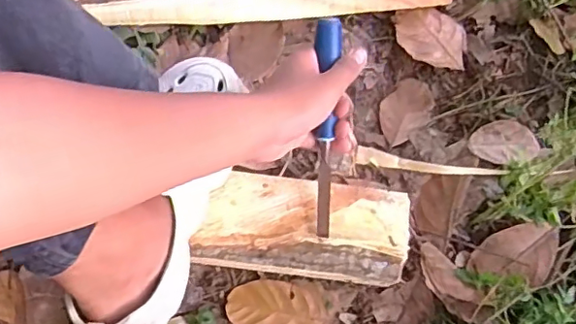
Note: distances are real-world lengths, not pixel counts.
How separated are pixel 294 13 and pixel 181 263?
13.39 inches

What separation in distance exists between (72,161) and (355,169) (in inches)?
15.75

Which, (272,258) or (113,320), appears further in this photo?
(272,258)

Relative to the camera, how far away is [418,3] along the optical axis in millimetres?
704

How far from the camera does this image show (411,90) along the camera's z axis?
27.34 inches

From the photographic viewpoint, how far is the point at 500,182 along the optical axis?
61.6 centimetres

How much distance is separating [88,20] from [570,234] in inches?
20.47

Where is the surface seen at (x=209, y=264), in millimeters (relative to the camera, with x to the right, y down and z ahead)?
(-85, 112, 617)

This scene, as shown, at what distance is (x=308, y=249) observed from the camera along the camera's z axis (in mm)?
551

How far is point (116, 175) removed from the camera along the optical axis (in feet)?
1.09

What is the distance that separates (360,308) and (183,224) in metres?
0.21

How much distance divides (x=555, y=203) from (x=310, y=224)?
0.25 metres

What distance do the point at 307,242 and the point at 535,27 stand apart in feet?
1.28

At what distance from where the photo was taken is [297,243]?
1.806 ft

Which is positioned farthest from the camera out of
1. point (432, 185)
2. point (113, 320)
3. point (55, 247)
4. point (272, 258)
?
point (432, 185)

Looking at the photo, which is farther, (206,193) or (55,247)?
(206,193)

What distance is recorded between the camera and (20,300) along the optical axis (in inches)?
23.37

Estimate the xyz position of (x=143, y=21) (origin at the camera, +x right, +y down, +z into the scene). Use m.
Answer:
(-0.174, -0.168, 0.678)

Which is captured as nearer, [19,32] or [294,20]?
[19,32]

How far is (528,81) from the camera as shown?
687mm

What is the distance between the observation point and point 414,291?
601mm

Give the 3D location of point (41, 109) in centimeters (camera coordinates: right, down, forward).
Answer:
(-12.7, -2.7, 29.1)

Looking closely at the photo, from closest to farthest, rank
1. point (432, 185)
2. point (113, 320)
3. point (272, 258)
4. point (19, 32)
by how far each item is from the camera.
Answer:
point (19, 32) < point (113, 320) < point (272, 258) < point (432, 185)
